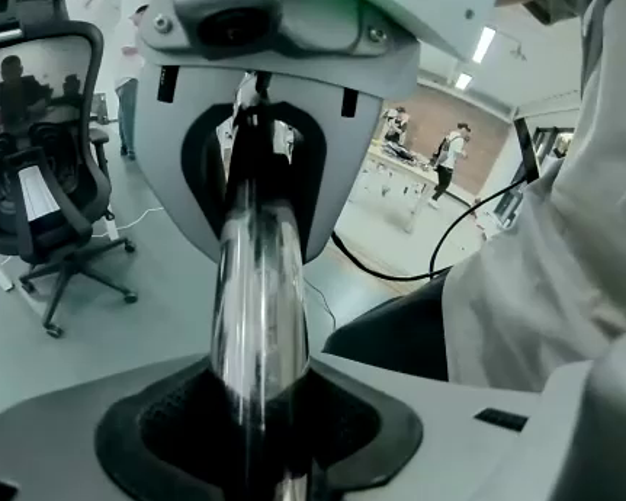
How far do you reckon the spot at pixel [57, 167] is from the spot at pixel [115, 326] (centimetres)?
69.4 cm
The spot at pixel [148, 74] is less than 2.8 cm from camera, true? Answer yes or no.
no
Find which of the spot at pixel [115, 326] and the spot at pixel [331, 315] lies farther from the camera.
the spot at pixel [331, 315]
